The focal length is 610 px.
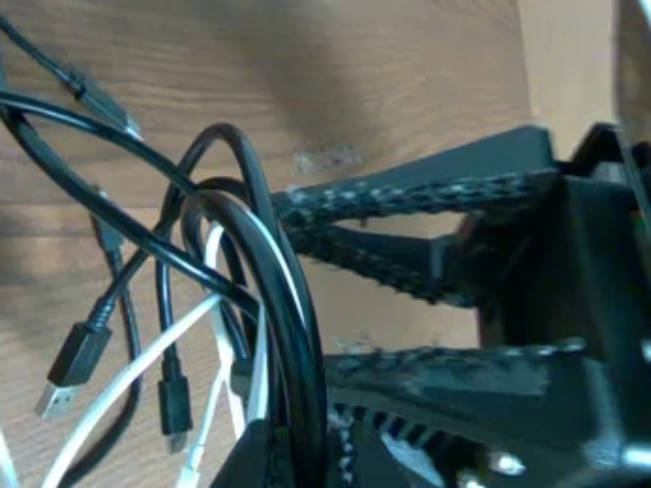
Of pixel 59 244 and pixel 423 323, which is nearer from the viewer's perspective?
pixel 59 244

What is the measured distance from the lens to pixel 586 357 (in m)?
0.13

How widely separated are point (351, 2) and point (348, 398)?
0.42m

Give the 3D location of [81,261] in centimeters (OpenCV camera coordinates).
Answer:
(-11.2, 0.8, 27.7)

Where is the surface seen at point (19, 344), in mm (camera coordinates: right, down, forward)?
(-128, 42, 251)

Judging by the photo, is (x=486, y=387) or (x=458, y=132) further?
(x=458, y=132)

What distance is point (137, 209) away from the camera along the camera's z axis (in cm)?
30.3

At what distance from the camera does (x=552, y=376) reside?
12.4 cm

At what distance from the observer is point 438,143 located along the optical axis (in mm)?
595

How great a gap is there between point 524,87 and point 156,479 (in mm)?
715

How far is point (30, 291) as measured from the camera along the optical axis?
25.7 centimetres

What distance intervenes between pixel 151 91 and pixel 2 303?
13.1cm

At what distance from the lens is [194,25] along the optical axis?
343mm

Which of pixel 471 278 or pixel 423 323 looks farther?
pixel 423 323

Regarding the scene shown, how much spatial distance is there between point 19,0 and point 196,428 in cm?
22.4

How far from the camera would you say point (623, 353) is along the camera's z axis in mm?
127

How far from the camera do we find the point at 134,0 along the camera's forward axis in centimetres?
31.0
